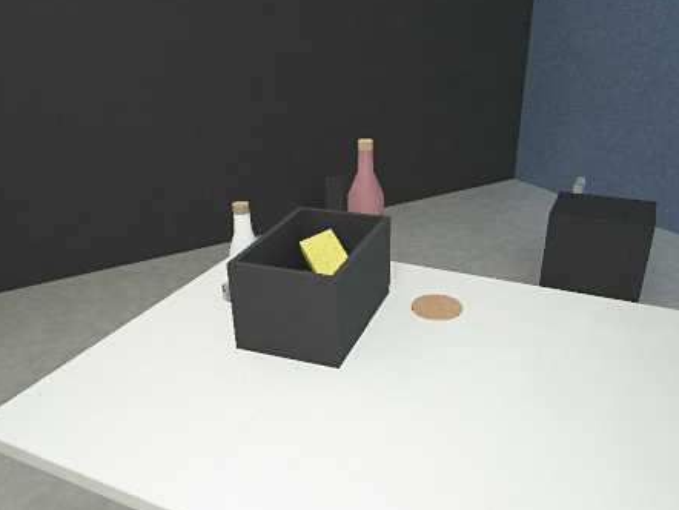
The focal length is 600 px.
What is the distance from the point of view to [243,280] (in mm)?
1023

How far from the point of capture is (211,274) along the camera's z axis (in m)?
1.381

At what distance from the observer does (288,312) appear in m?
1.016

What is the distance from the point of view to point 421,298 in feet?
4.068

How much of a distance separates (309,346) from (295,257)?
280 millimetres

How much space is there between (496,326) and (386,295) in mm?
237

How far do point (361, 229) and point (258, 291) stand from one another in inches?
11.79

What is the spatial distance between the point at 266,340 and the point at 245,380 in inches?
3.43

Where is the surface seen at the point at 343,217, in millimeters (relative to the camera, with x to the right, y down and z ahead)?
(7, -76, 1235)

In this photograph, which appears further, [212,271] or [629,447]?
[212,271]

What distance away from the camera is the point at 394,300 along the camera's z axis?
1245mm

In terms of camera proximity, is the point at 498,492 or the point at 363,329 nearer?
the point at 498,492

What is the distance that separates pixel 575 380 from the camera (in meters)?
0.980

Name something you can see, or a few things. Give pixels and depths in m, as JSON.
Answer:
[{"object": "sponge", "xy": [323, 252], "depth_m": 1.130}, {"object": "coaster", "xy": [437, 307], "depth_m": 1.203}]

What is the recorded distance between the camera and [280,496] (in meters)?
0.764

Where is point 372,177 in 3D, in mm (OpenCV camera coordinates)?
(68, -159, 1254)

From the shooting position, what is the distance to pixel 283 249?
1.199 m
